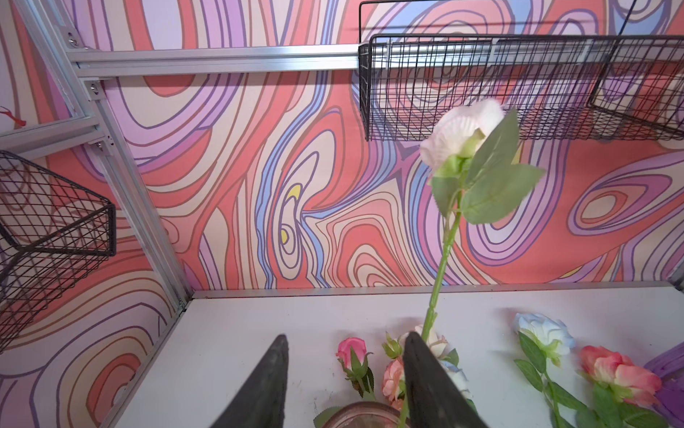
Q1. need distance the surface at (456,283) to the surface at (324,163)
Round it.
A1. 0.42 metres

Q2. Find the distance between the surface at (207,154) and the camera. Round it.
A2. 0.46 metres

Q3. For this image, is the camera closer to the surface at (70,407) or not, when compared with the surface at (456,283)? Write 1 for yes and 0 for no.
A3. 1

